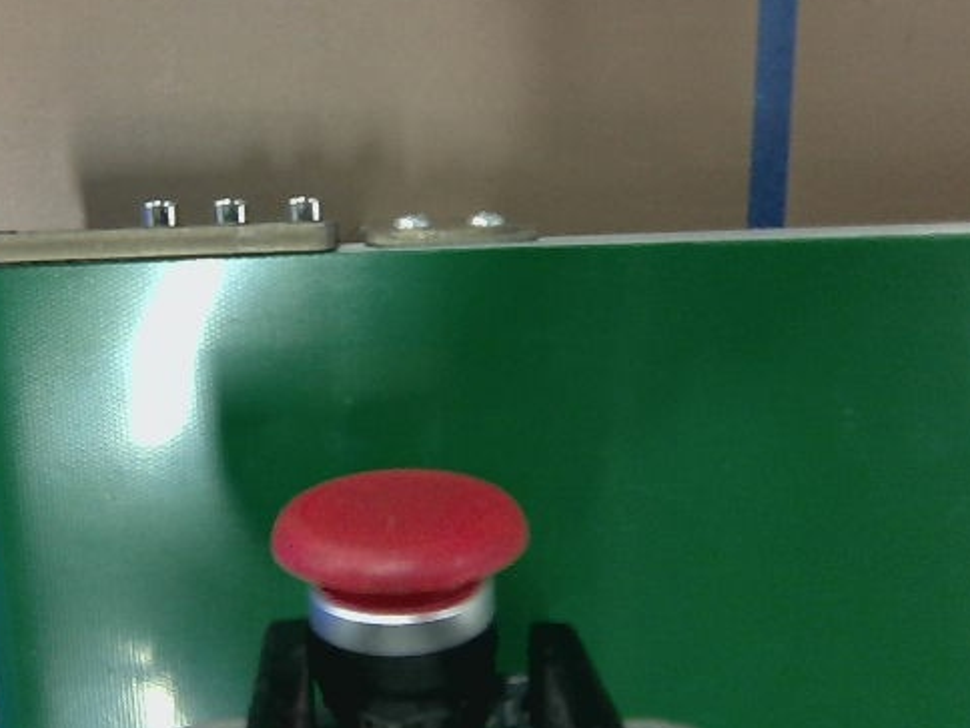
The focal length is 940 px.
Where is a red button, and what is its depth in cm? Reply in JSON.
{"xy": [393, 540], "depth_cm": 14.7}
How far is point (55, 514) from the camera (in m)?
0.199
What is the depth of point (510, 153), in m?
0.250
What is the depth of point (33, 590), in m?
0.203
